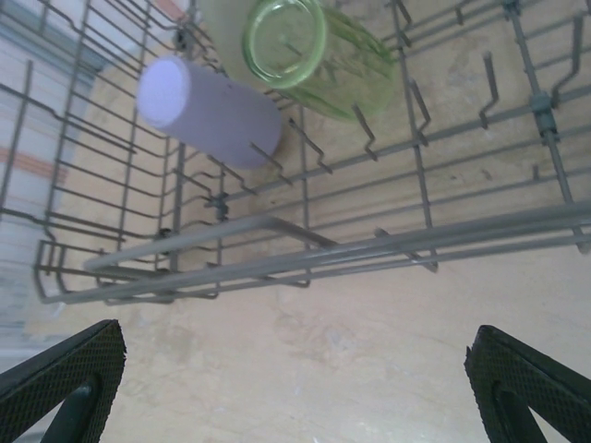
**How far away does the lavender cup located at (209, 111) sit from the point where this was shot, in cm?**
Around 30.2 cm.

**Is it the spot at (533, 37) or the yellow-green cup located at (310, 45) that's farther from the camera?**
The spot at (533, 37).

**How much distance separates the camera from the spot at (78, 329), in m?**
Around 0.556 m.

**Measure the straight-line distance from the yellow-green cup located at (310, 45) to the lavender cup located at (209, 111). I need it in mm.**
Around 115 mm.

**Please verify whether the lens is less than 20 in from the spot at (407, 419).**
Yes.

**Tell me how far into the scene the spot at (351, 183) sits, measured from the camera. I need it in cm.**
Around 36.2 cm.

